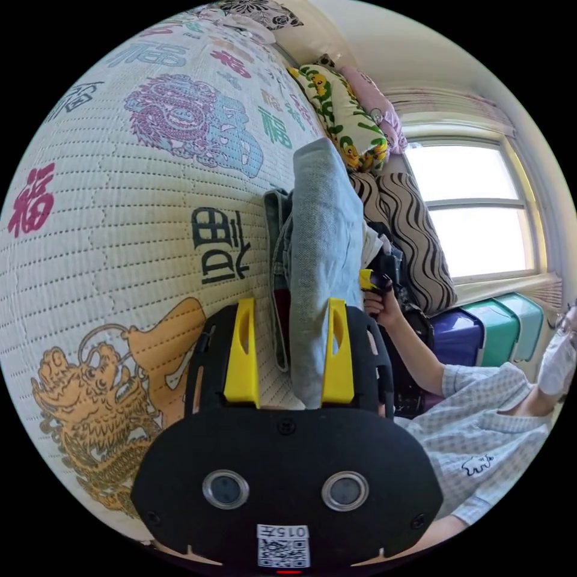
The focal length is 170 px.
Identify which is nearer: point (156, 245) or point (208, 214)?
point (156, 245)

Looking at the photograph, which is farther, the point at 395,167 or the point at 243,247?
the point at 395,167

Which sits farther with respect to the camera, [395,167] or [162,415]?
[395,167]

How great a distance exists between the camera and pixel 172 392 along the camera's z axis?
0.095m

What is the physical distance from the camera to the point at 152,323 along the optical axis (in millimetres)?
93

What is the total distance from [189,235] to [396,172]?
5.471 ft

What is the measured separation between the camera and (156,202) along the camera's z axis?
0.306 feet

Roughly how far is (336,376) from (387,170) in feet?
5.464

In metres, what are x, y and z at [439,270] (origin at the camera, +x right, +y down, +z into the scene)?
(1.054, -0.171, 0.906)

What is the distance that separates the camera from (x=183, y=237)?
116 mm

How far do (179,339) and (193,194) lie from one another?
0.124 metres

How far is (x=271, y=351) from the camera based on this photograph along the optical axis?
0.197 metres

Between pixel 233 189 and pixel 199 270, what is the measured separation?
101 millimetres

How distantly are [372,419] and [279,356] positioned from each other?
0.160 meters

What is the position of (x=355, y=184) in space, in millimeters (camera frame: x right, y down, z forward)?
(474, -801, 1022)

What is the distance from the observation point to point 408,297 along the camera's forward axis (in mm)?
1088

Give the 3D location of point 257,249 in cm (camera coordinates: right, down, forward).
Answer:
(-3.8, -5.2, 19.0)

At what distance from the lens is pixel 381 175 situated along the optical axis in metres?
1.017

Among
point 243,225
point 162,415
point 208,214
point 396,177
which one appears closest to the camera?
point 162,415

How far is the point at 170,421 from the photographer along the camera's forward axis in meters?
0.086

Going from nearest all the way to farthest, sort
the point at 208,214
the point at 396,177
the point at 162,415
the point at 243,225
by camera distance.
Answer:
the point at 162,415
the point at 208,214
the point at 243,225
the point at 396,177

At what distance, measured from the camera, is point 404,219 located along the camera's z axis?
3.187 feet

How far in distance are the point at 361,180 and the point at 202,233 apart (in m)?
1.336
